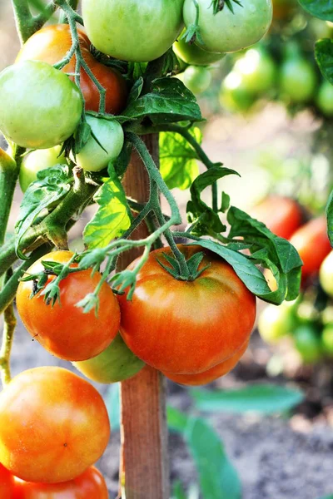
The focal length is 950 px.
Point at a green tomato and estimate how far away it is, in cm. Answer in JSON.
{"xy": [111, 363], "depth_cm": 58.8}
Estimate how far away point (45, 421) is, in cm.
55.5
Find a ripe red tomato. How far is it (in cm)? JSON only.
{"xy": [187, 315], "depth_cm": 52.1}
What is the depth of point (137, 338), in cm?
52.8
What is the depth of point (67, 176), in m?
0.539
